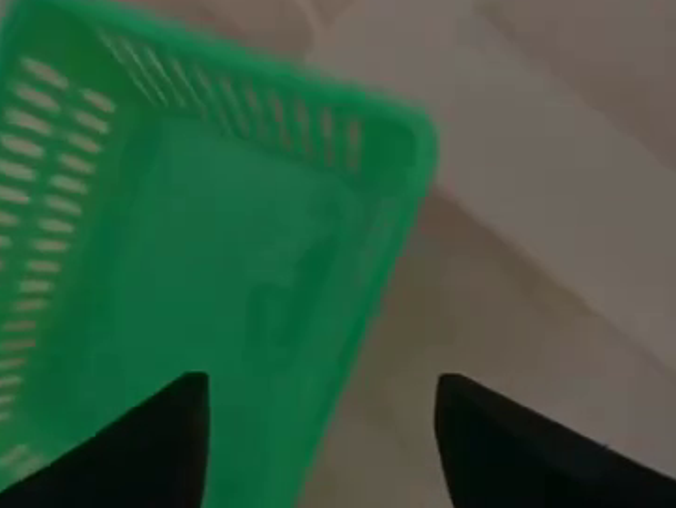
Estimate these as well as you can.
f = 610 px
the green basket seen at (146,259) left or right of hand: Left
gripper advance to level with the green basket seen at (146,259): 0.10 m
